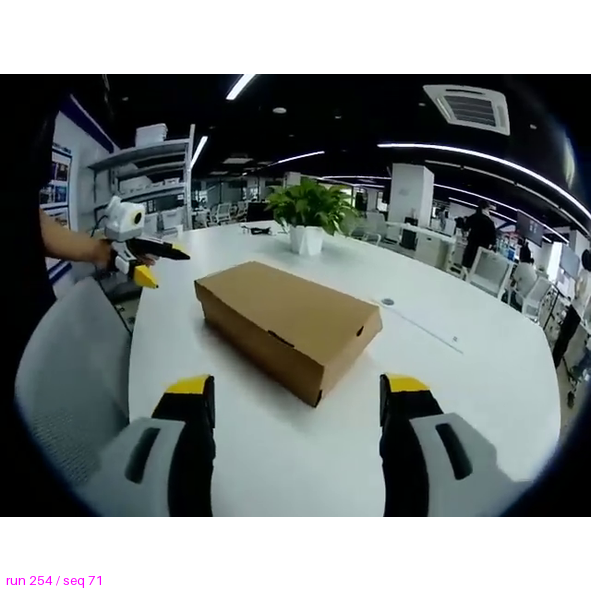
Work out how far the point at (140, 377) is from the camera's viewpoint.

22.3 centimetres

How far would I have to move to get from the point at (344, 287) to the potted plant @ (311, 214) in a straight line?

33.7 centimetres

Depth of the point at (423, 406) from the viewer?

6.1 centimetres

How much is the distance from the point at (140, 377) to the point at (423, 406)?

36.6 centimetres

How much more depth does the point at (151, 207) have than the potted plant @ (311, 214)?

334.9 centimetres

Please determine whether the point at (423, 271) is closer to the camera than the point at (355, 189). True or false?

True

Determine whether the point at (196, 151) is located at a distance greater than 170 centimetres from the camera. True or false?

True

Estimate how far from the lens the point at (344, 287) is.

55.6 centimetres

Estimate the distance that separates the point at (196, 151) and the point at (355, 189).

493.3 centimetres

